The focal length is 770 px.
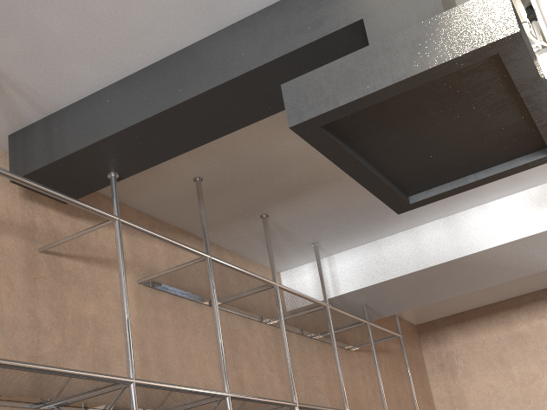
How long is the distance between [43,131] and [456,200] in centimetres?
217

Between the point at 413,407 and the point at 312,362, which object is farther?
the point at 413,407

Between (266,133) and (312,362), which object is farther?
(312,362)

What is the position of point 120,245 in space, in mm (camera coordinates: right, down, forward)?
(-521, 140, 2627)

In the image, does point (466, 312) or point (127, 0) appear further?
point (466, 312)

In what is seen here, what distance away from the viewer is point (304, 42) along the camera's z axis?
87.6 inches

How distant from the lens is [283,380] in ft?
13.6

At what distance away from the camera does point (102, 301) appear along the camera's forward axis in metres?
3.04

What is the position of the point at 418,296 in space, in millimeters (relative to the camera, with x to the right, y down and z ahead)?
(876, 550, 4604)

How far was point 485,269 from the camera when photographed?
14.2 feet

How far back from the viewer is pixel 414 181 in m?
2.33

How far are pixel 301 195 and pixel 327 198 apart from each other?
15cm

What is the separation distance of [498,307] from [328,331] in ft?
7.65

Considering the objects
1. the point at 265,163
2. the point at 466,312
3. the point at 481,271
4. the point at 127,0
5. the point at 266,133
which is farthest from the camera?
the point at 466,312

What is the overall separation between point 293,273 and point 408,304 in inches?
31.2

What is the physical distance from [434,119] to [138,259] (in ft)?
5.74

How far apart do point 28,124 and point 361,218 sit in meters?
1.85

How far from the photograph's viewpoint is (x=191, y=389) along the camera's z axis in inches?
106

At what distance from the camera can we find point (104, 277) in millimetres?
3099

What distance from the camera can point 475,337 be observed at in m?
6.37

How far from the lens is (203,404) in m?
2.96

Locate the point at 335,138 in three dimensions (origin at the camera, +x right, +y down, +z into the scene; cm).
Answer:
(16, -17, 197)

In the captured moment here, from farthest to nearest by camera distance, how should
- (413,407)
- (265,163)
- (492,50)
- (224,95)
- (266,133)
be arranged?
(413,407) → (265,163) → (266,133) → (224,95) → (492,50)
